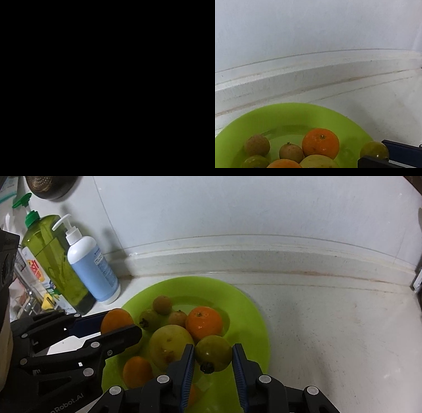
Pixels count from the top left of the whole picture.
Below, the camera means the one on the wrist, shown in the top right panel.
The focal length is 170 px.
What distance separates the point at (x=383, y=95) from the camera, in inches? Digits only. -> 13.4
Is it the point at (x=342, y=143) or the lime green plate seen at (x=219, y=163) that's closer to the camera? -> lime green plate seen at (x=219, y=163)
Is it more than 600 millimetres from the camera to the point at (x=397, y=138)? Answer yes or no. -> No.
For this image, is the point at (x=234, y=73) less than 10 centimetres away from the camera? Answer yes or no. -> No.
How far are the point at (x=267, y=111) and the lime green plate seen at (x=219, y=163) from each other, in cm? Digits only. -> 9.3
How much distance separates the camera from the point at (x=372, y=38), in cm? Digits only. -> 34.3
